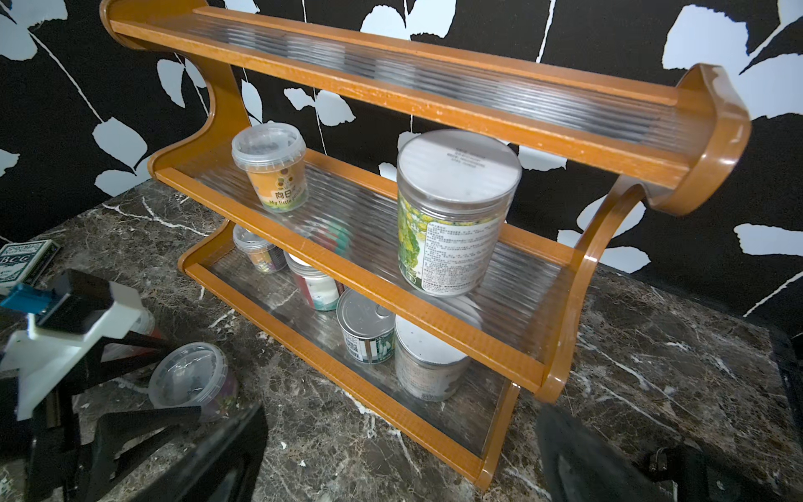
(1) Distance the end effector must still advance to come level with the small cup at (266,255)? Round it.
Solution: 0.30 meters
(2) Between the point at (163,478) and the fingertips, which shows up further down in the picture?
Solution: the point at (163,478)
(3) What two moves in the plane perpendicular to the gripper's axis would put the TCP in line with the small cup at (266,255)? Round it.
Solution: 0.19 meters to the left, then 0.09 meters down
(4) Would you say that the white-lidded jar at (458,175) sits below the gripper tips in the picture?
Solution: no
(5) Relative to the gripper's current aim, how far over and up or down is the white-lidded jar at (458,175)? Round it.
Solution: 0.04 meters to the right, then 0.05 meters up
